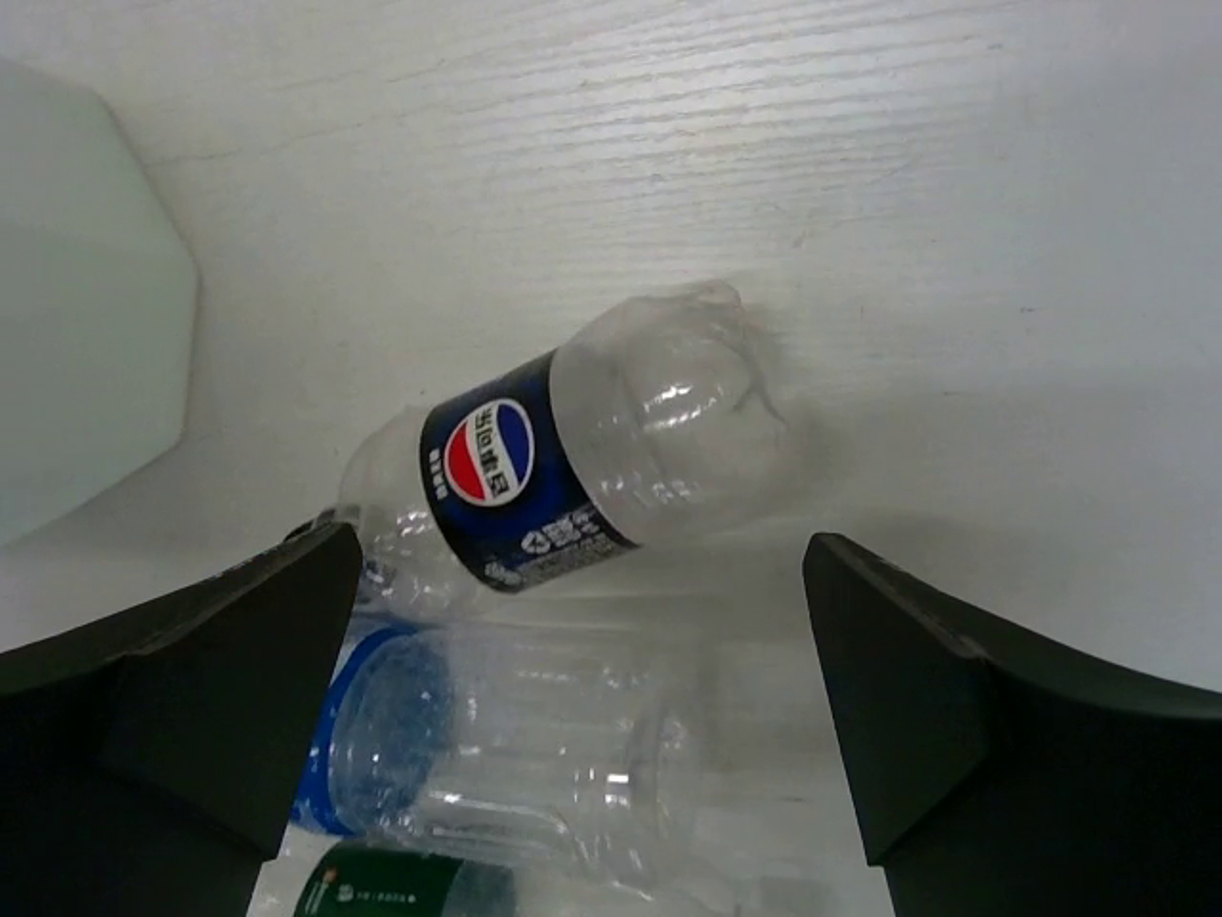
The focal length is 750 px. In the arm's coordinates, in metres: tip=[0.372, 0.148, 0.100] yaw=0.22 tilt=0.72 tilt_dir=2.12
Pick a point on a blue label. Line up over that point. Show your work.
Blue label: pixel (516, 514)
Spot straight below the gripper: (619, 514)
Error right in the picture ≈ -0.024 m
Error up in the picture ≈ -0.001 m
Picture right, in the arm's axes = (cos(yaw), sin(yaw)) = (cos(0.22), sin(0.22)) = (0.976, 0.218)
Picture up, in the arm's axes = (-sin(yaw), cos(yaw)) = (-0.218, 0.976)
Move = error right × picture right + error up × picture up = -0.024 × (0.976, 0.218) + (-0.001) × (-0.218, 0.976) = (-0.023, -0.006) m
Goal = tip + move = (0.372, 0.148) + (-0.023, -0.006) = (0.349, 0.142) m
Distance to move = √((-0.023)² + (-0.006)²) = 0.024 m
Lined up before moving (within 0.02 m)? 0.024 ≥ 0.02, so no
